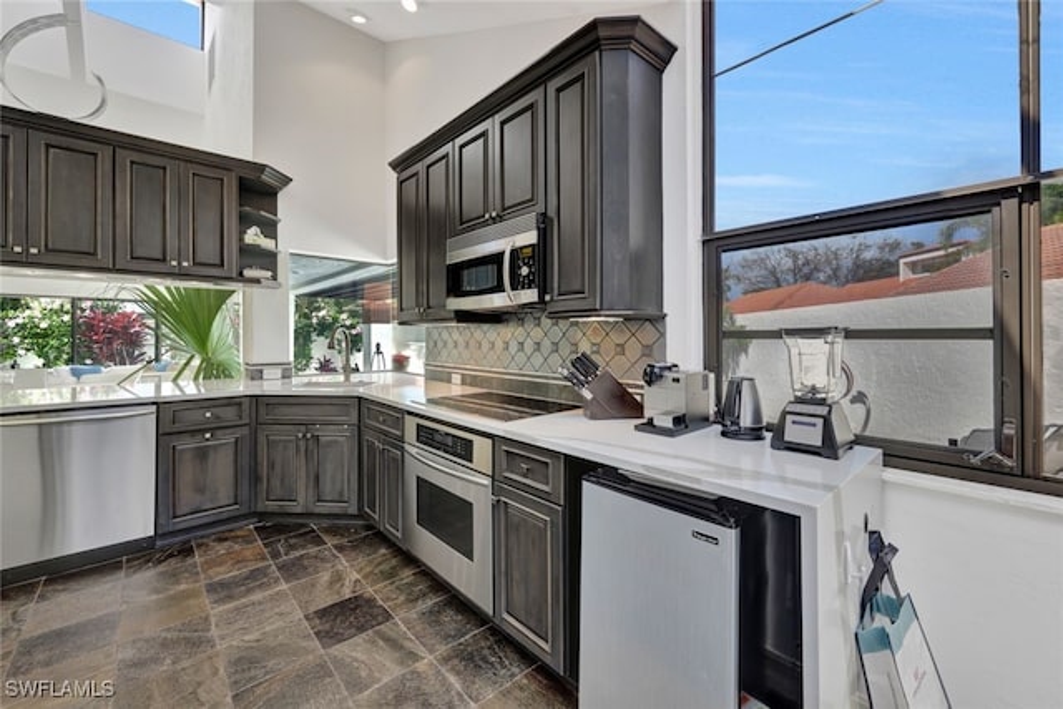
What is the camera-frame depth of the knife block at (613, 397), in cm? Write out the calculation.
Opposite edges: (582, 404), (641, 404)
Physical span parallel to the image plane ≈ 26.0 cm
Span in the image = 641 - 582 = 59 px
Focal length ≈ 460 px
Depth = focal length · physical span / span in the image = 460 · 26.0 / 59 = 202.7 cm
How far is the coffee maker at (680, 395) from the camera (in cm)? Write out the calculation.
Opposite edges: (642, 401), (715, 401)
Physical span parallel to the image plane ≈ 28.4 cm
Span in the image = 715 - 642 = 73 px
Depth = focal length · physical span / span in the image = 460 · 28.4 / 73 = 179.0 cm
